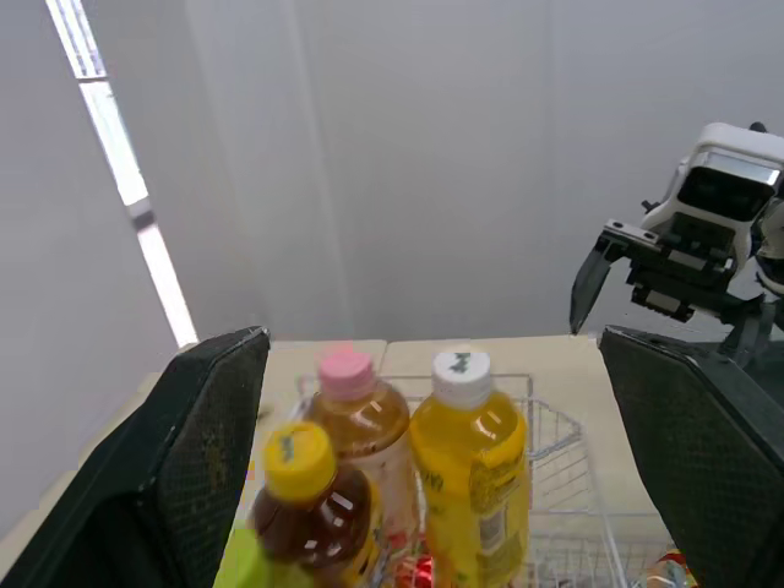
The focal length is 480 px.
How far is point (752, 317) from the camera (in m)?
0.254
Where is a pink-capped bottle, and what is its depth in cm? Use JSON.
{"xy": [363, 413], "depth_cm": 26.4}
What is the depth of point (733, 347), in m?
0.241
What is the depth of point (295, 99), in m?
1.015
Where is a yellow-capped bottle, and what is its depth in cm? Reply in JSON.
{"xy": [469, 428], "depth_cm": 23.8}
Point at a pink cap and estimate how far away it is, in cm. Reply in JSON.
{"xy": [347, 374], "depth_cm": 25.1}
